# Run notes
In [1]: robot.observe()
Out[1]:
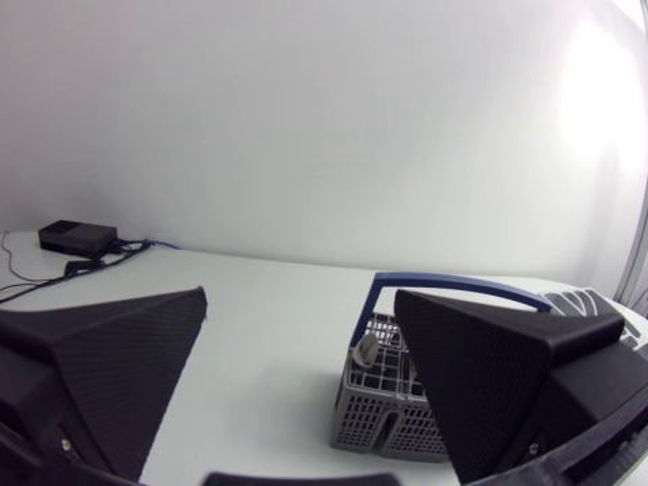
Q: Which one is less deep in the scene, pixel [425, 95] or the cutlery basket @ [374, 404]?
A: cutlery basket @ [374, 404]
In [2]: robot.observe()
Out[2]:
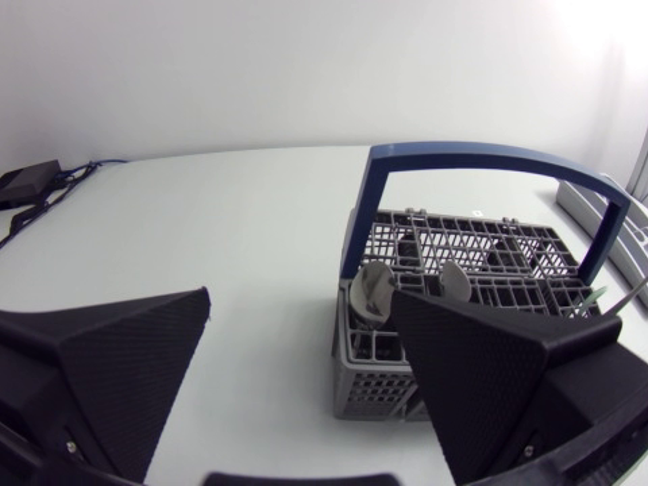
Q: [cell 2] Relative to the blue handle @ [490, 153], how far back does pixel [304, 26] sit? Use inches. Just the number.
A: 13.3
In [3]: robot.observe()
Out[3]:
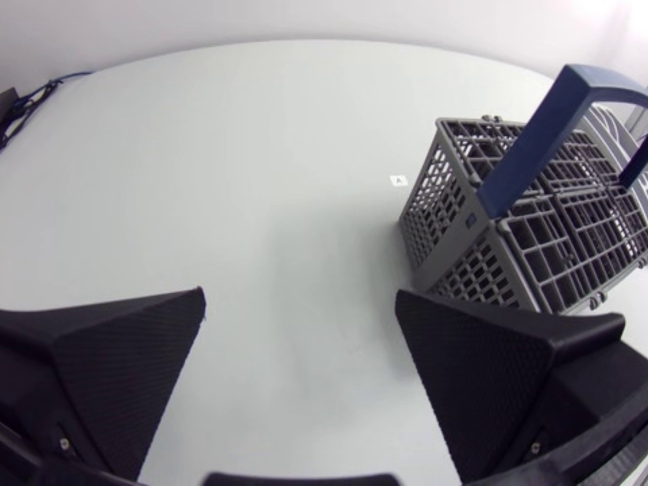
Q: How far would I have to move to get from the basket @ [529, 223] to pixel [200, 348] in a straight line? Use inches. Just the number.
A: 9.4
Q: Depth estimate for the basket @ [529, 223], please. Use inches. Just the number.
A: 6.0
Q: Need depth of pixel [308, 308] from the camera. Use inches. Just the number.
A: 9.3
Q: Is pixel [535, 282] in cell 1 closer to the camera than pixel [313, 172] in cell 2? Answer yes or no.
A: no
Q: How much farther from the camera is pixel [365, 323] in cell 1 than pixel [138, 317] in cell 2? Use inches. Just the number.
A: 10.1
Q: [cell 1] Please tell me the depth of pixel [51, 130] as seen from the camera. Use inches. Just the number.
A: 24.8
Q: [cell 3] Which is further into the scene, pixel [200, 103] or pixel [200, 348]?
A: pixel [200, 103]
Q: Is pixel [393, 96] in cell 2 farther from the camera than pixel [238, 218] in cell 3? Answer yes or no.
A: yes
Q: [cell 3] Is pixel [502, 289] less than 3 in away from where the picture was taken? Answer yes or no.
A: no
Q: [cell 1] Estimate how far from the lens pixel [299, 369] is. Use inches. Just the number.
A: 17.3
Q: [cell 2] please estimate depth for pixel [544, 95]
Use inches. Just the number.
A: 24.0
